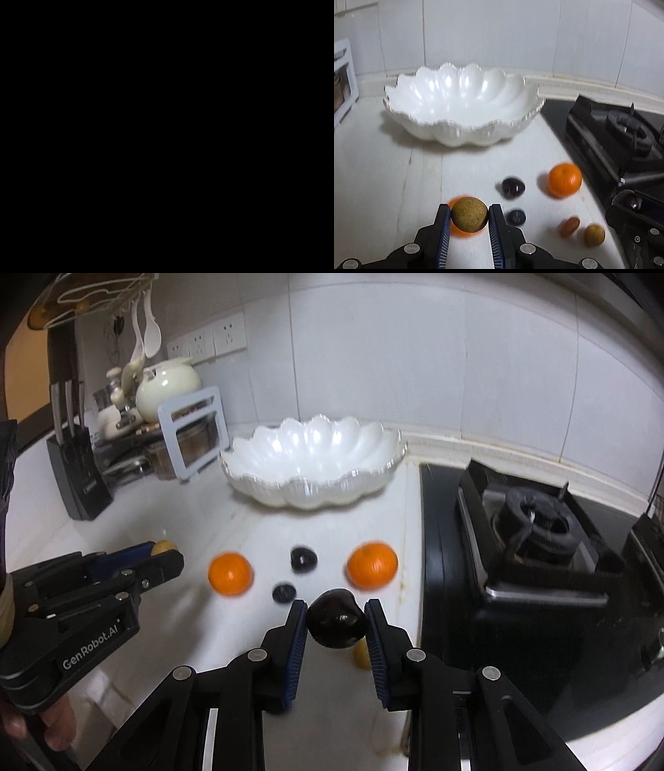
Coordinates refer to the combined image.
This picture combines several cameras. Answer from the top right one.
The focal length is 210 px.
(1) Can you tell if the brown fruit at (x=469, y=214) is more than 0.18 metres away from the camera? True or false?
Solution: false
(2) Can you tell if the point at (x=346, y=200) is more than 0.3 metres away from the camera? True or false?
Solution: false
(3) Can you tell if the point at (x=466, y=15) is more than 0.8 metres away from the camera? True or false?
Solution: false
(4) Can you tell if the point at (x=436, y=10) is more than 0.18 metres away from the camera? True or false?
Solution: true
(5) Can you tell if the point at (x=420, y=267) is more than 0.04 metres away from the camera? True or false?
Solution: true
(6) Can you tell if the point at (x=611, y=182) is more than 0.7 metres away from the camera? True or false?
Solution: false
